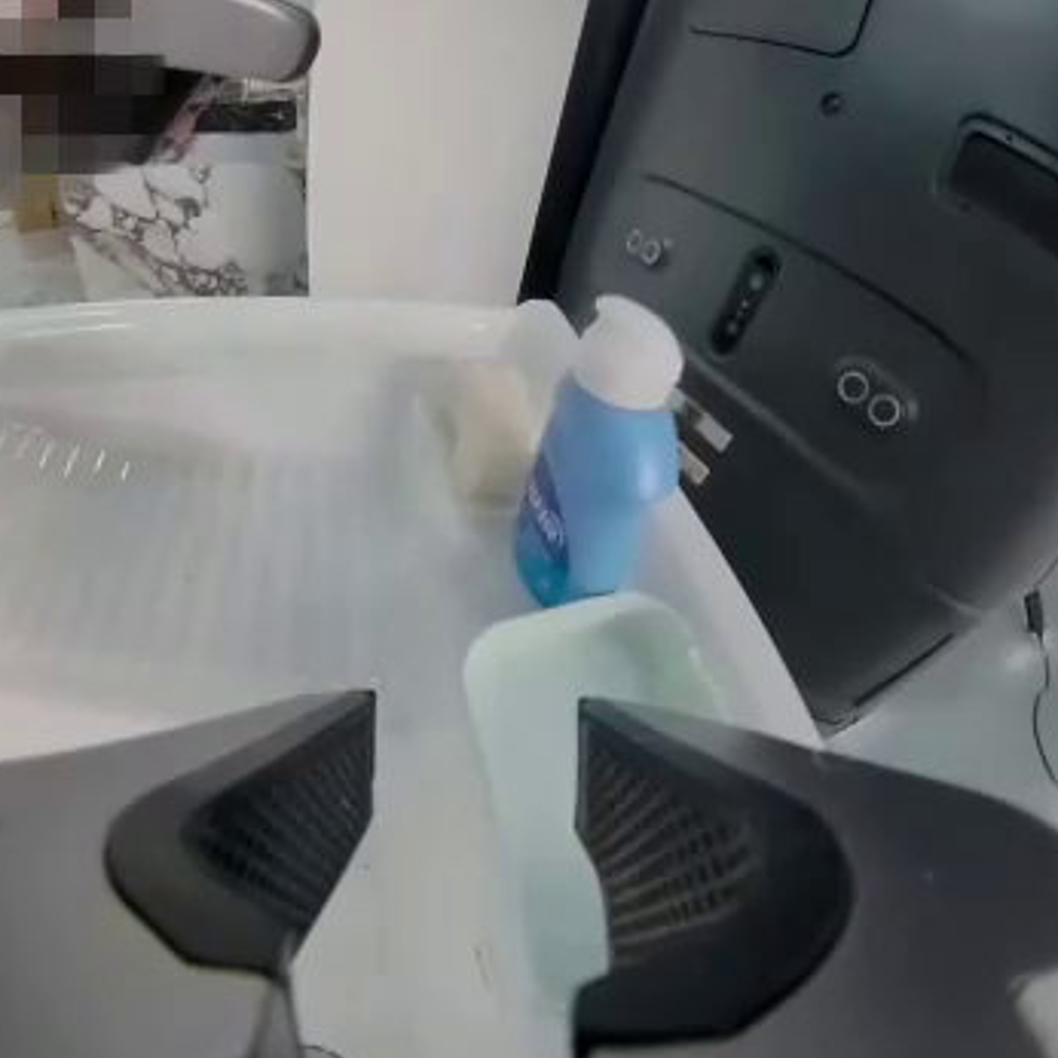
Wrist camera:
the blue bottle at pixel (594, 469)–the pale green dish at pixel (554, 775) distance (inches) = 4
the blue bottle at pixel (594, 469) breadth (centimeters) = 4
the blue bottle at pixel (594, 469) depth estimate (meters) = 0.13
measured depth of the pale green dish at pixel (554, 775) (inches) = 5
